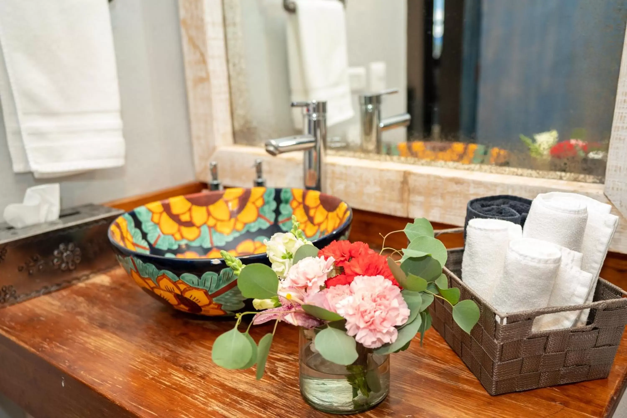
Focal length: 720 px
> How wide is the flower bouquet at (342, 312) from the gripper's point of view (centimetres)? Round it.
25 centimetres.
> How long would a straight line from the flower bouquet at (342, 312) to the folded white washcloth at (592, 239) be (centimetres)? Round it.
34 centimetres.
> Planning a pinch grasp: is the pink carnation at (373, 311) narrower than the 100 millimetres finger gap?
Yes.
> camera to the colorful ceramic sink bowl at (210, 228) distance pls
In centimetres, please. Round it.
121 centimetres.
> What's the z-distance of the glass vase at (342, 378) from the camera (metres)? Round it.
0.78 metres.
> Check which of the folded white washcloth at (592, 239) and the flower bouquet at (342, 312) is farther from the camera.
The folded white washcloth.
